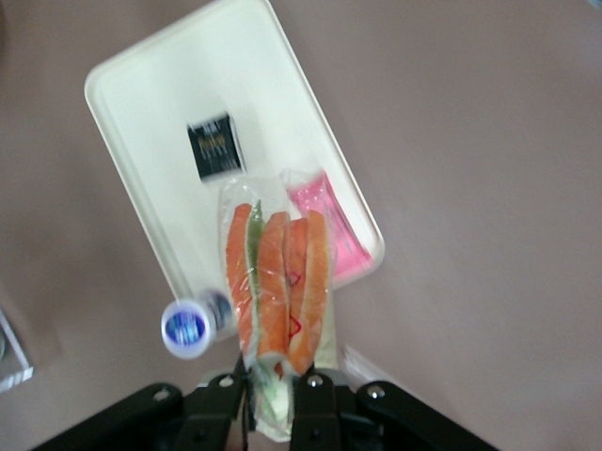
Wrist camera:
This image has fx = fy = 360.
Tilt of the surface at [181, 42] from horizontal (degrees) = 0
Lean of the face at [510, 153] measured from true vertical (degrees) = 90
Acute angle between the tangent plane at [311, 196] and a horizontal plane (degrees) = 16
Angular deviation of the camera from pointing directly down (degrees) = 6
